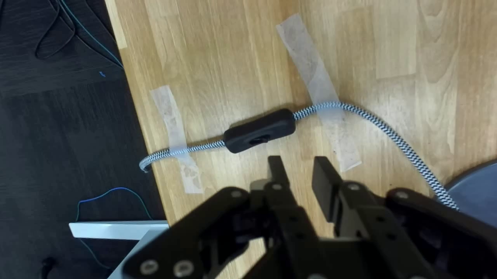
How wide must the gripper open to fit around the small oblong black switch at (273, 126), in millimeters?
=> 20 millimeters
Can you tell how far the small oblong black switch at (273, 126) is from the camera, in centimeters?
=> 21.7 centimeters
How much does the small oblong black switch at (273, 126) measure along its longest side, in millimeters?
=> 58 millimeters
